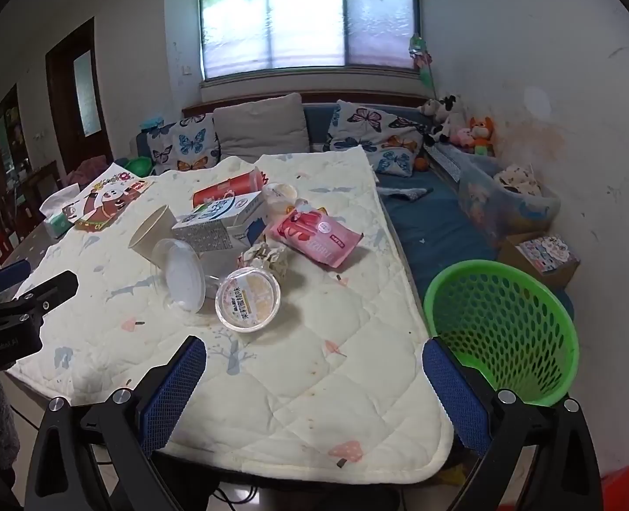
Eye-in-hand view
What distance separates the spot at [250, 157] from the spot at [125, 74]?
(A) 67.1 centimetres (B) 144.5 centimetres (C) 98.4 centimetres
(B)
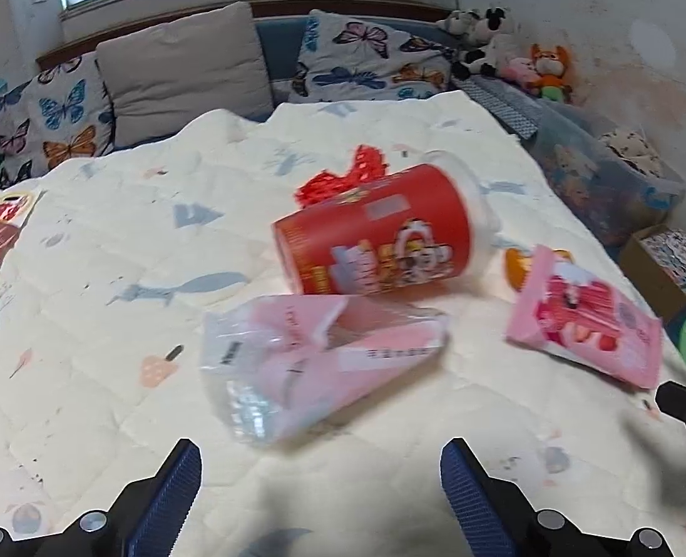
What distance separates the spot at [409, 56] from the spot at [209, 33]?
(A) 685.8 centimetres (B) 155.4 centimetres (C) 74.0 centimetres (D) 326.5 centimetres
(C)
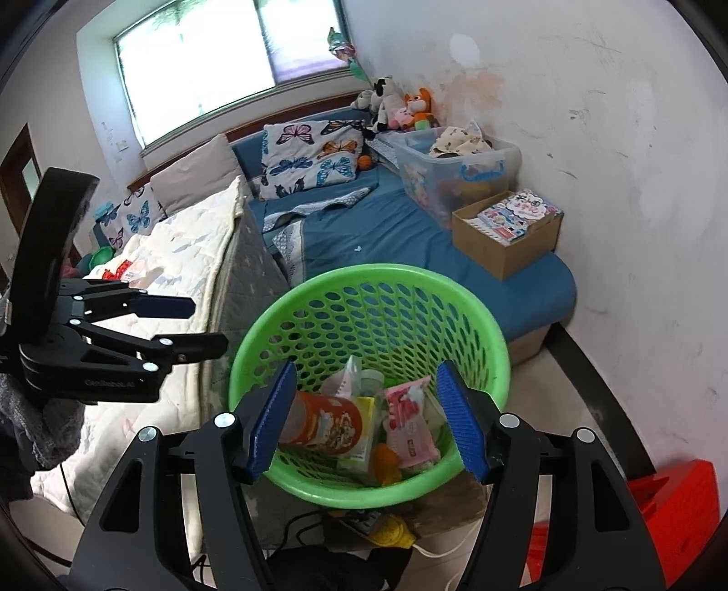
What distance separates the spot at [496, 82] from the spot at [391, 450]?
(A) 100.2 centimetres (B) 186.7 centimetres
(A)
